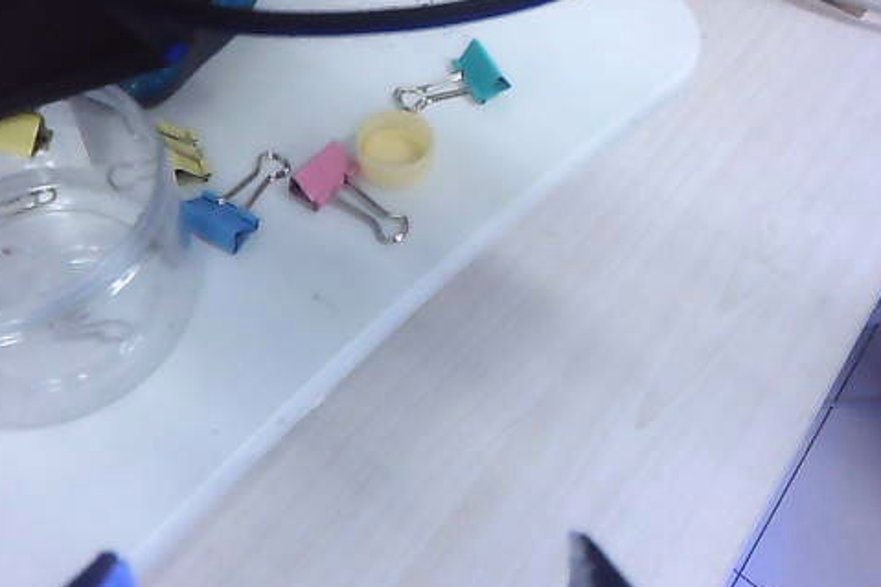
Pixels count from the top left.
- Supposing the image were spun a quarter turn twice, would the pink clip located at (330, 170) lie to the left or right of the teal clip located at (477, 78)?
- right
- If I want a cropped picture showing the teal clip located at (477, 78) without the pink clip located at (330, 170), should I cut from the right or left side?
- left
